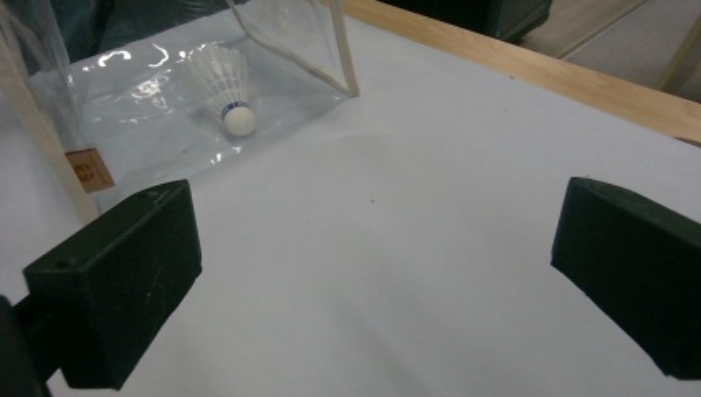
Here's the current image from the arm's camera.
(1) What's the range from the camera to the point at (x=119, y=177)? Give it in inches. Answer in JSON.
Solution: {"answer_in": 11.4}
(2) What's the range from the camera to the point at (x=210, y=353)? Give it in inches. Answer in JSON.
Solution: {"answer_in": 7.6}
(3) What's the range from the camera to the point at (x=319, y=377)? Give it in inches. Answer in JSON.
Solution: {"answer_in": 7.1}
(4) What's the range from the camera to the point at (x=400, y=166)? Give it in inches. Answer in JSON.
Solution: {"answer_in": 10.9}
